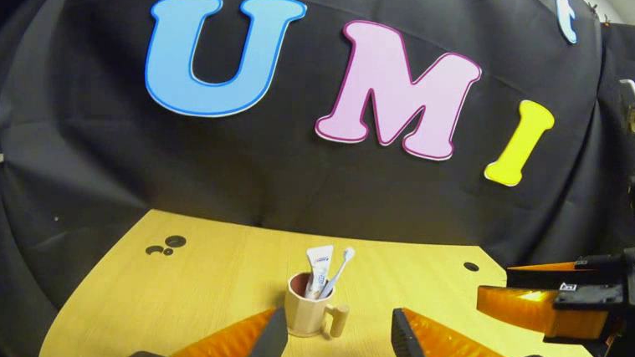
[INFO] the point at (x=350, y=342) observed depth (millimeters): 390
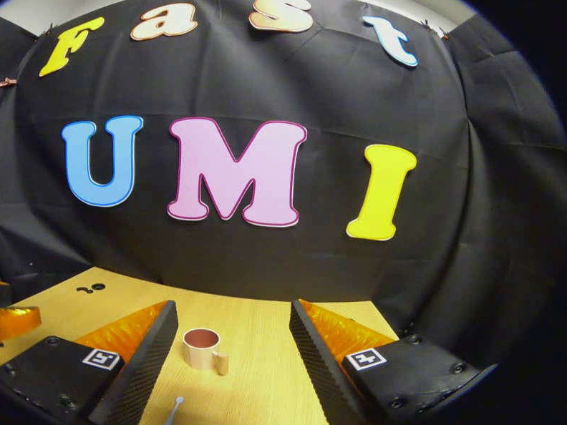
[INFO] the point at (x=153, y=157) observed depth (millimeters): 541
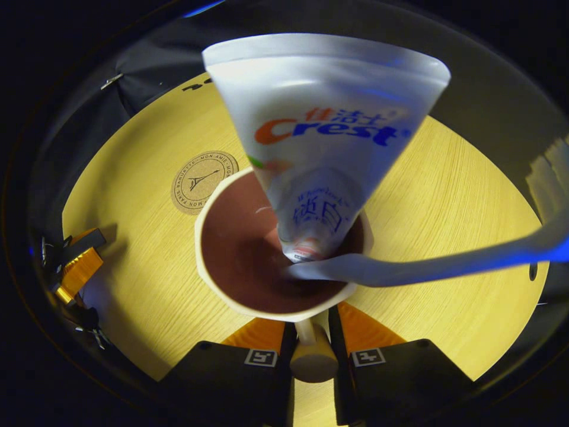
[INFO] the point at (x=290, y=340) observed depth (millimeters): 83
